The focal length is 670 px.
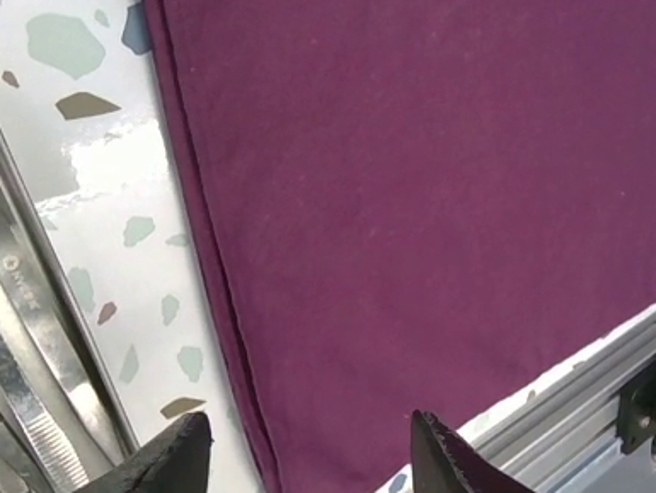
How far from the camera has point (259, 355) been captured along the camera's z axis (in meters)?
0.268

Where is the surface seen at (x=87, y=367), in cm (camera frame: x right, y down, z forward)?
(-8.2, 4.1, 22.5)

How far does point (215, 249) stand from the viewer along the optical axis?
24.3cm

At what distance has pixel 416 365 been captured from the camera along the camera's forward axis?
331mm

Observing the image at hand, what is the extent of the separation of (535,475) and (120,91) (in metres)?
0.385

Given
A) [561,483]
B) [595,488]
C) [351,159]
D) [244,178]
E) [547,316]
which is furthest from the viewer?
[595,488]

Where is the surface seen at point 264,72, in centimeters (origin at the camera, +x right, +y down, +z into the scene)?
(-2.1, -5.9, 23.5)

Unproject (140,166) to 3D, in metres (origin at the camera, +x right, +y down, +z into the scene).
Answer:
(-0.061, -0.026, 0.223)

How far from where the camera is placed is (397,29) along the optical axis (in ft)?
0.864

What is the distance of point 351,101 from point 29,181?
11.9cm

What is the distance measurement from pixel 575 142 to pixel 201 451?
0.940ft

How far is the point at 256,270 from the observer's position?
0.257m

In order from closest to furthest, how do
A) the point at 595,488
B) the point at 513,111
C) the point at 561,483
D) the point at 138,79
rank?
the point at 138,79 < the point at 513,111 < the point at 561,483 < the point at 595,488

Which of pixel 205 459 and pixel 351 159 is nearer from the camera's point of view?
pixel 205 459

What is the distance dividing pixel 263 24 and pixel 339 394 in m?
0.163

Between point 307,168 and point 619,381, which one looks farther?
point 619,381

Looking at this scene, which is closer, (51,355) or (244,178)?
(51,355)

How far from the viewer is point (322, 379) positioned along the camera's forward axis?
0.295 m

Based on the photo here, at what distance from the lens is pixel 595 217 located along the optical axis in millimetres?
386

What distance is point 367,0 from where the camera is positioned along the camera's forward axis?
25.1 centimetres

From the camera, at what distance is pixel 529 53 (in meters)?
0.311

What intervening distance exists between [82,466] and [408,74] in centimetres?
19.3

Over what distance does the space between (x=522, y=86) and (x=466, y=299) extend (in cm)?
10.6
